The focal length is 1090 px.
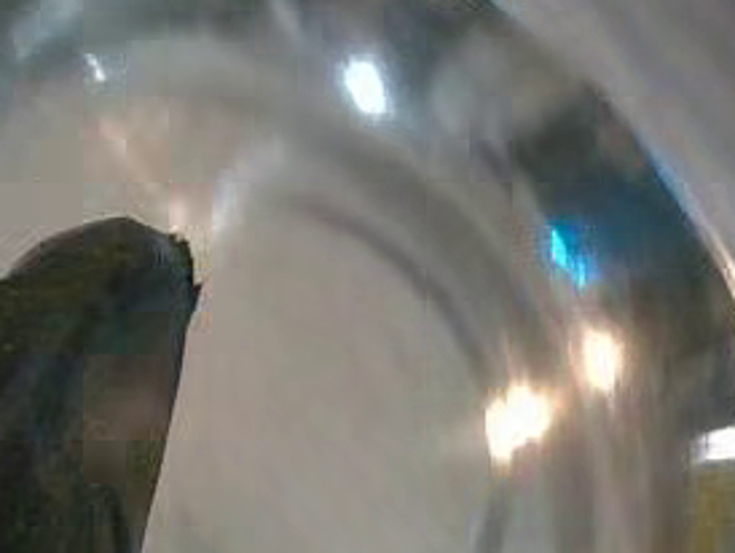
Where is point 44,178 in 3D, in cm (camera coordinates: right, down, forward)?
(-4.2, -1.3, 14.3)

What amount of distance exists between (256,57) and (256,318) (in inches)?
1.74

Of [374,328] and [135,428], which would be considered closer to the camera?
[135,428]

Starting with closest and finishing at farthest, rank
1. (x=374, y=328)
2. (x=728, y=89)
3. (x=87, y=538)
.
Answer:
(x=87, y=538) < (x=374, y=328) < (x=728, y=89)

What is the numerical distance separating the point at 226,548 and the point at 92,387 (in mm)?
66

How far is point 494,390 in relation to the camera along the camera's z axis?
0.187 metres

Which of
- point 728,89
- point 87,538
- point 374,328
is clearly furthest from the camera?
point 728,89

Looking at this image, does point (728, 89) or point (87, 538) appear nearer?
point (87, 538)

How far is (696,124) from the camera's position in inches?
10.57

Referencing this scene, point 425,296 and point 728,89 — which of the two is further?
point 728,89

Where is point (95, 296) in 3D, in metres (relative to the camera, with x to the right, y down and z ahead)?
(-0.019, 0.001, 0.078)

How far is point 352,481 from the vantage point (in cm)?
15.7

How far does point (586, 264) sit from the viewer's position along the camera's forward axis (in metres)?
0.196

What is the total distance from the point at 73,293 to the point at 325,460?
8.2cm

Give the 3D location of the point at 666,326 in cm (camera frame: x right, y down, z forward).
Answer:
(5.3, 0.9, 19.3)

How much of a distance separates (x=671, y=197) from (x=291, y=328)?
0.078 meters

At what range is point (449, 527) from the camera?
165 mm

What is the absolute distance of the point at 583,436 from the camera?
0.612 ft

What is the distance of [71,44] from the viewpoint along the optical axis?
15.1cm

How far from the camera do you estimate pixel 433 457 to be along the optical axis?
6.75 inches

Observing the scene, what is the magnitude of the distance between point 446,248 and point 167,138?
54 mm

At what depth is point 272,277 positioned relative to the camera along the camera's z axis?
0.167 meters

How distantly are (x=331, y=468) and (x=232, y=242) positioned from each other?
3.6 cm
